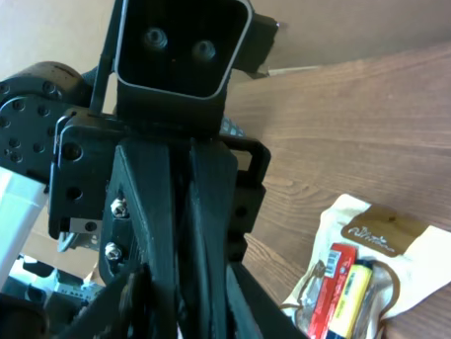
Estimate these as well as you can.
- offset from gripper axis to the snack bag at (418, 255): 9.3 inches to the right / 6.1 inches down
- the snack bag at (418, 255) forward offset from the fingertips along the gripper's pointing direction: 7.3 inches
